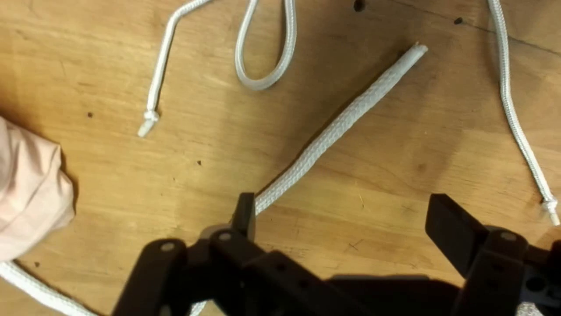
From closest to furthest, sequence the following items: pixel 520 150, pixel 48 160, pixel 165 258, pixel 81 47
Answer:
pixel 165 258 → pixel 81 47 → pixel 48 160 → pixel 520 150

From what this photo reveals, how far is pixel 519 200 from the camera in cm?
31.5

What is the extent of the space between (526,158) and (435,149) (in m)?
0.087

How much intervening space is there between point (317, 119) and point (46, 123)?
21.9cm

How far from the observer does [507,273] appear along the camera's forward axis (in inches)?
3.50

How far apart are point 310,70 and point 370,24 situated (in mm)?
55

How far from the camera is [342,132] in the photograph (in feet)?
0.881

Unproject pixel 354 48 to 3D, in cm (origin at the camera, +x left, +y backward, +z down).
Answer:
(-5.6, -24.9, -8.6)

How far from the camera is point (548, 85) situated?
270 millimetres

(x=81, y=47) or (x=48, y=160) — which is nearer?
(x=81, y=47)

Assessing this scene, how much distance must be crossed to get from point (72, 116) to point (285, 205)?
19.3cm

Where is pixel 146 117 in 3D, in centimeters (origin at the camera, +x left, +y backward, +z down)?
(10.8, -25.8, -3.4)

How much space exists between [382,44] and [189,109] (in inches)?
6.33

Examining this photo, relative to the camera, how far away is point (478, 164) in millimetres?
297

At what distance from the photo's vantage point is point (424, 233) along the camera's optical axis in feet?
1.065

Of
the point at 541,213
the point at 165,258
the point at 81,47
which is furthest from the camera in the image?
the point at 541,213

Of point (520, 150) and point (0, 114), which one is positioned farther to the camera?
point (520, 150)

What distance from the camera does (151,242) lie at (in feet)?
0.358

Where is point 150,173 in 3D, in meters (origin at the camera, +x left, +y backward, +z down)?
(0.115, -0.281, 0.012)

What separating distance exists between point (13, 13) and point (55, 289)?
10.17 inches

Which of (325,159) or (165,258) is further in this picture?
(325,159)

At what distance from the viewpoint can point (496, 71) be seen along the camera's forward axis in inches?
10.33

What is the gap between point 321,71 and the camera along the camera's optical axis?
0.255m
